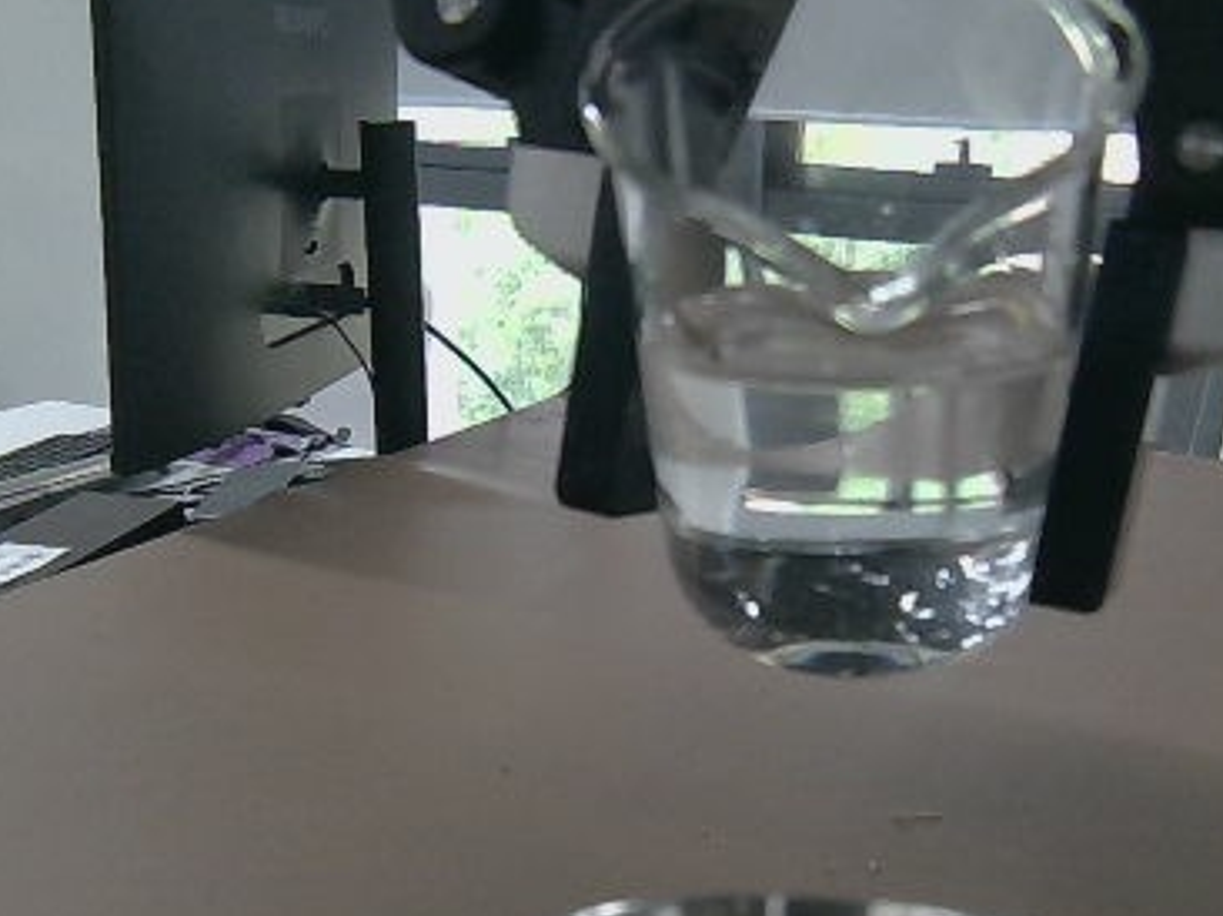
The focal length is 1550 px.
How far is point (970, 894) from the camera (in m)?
0.566
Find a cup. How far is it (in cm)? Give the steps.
Position in the image: (847, 132)
Edge pixels: (625, 246), (1075, 347)
Span in the image = sqrt((1075 - 625)^2 + (347 - 246)^2) = 461 px
Real span ≈ 4.3 cm
Distance = focal length * real span / span in the image = 1550 * 4.3 / 461 = 14.5 cm
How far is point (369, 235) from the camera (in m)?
1.149
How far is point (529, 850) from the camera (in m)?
0.585
